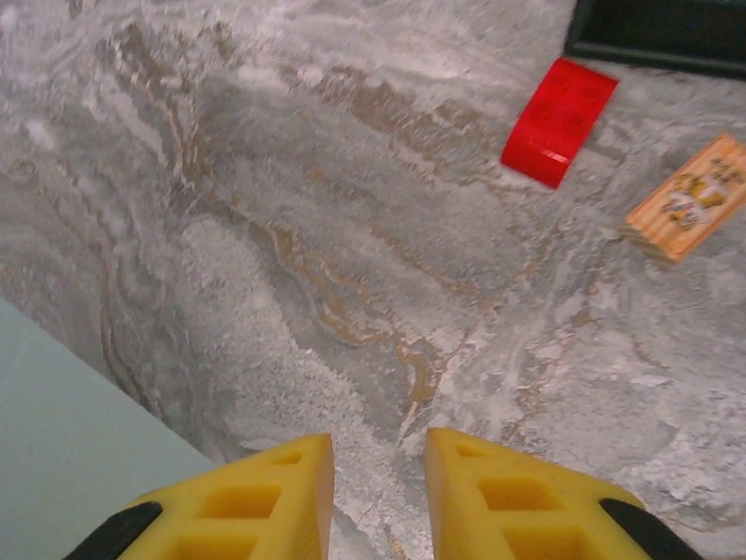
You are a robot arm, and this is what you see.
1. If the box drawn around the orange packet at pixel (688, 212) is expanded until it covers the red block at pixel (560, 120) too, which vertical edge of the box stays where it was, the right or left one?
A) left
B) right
B)
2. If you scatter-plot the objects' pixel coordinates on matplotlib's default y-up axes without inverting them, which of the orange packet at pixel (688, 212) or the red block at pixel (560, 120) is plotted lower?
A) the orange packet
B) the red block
B)
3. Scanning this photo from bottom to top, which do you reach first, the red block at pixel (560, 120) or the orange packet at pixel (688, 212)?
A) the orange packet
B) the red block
A)
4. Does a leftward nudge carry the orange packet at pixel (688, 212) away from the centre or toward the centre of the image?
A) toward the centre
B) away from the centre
A)
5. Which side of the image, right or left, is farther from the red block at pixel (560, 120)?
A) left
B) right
A)
